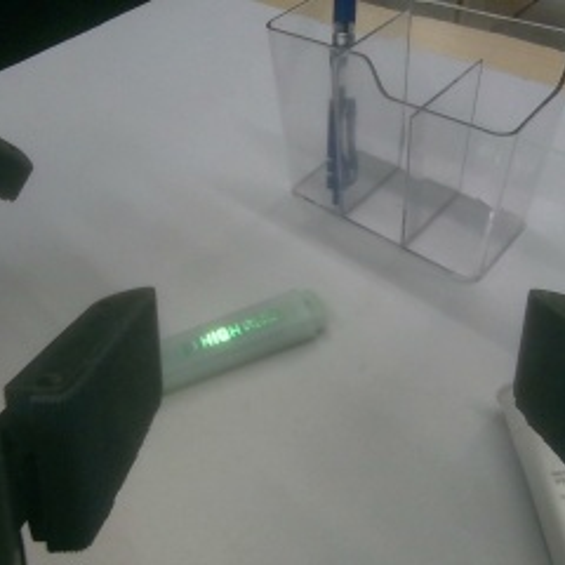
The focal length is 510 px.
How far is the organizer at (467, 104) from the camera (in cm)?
24.2
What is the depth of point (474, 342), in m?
0.234
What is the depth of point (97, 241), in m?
0.306
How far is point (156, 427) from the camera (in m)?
0.223
